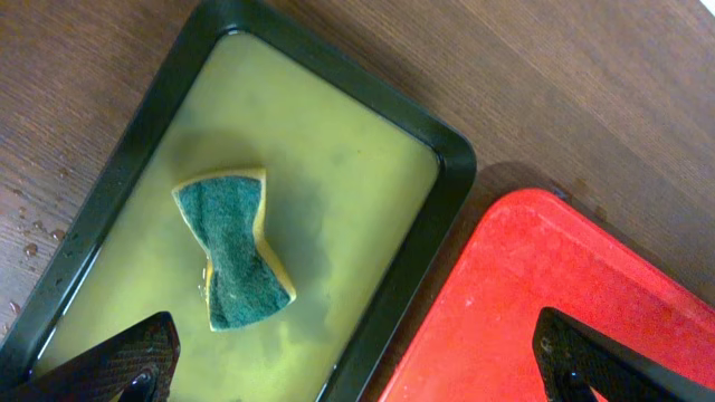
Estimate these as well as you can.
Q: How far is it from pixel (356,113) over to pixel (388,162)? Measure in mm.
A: 41 mm.
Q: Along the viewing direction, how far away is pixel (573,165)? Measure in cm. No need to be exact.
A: 30 cm.
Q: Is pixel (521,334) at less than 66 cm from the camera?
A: Yes.
